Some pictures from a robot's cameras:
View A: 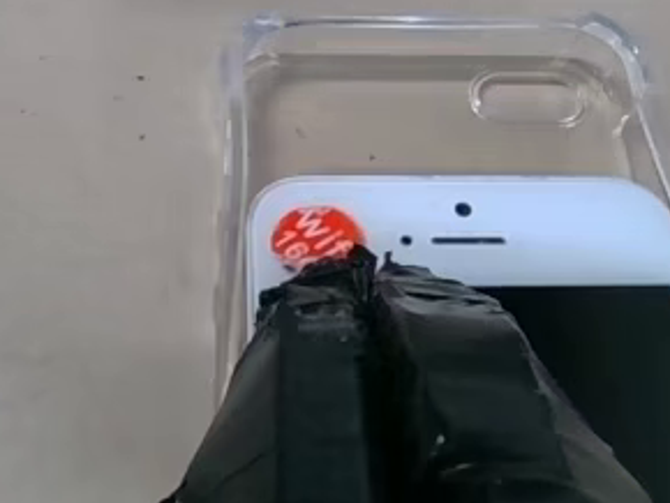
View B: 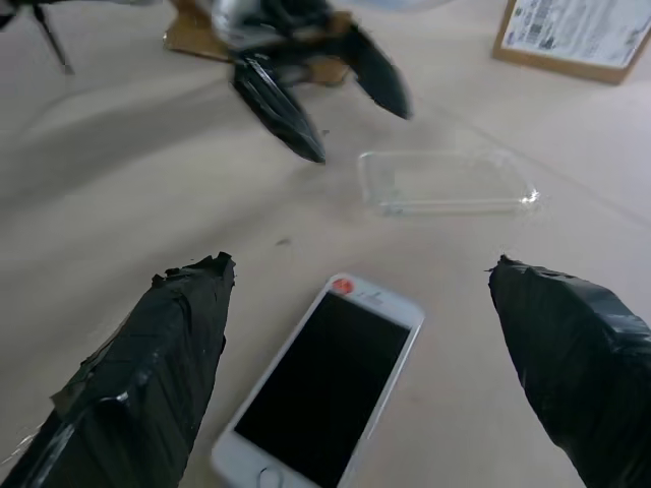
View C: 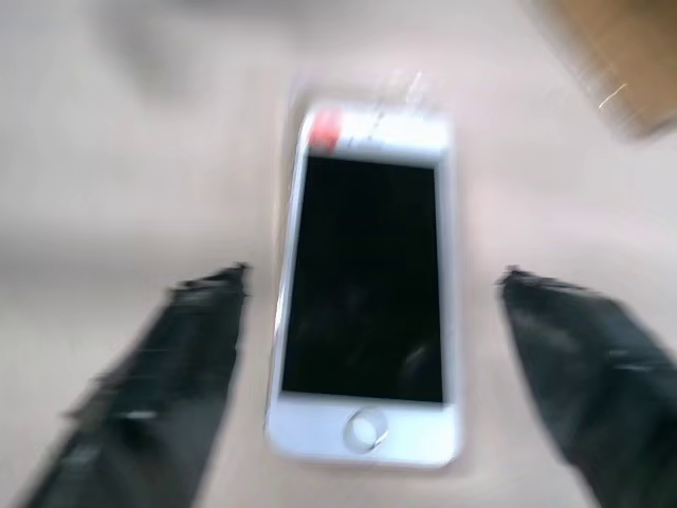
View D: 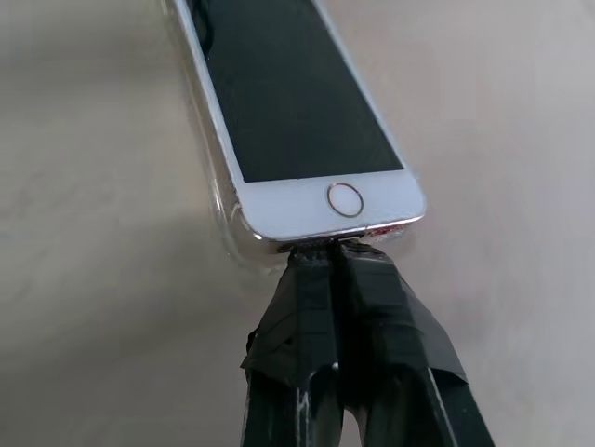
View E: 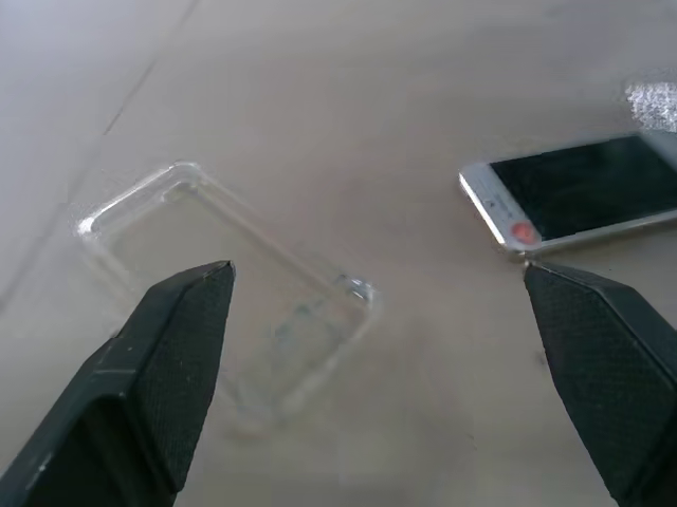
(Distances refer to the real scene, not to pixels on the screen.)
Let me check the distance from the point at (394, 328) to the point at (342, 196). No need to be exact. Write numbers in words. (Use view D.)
Four centimetres

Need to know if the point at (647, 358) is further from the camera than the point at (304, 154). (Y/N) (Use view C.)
N

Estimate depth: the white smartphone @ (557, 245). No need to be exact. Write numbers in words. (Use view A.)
Twelve centimetres

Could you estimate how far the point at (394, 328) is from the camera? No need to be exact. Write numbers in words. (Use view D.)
Six centimetres

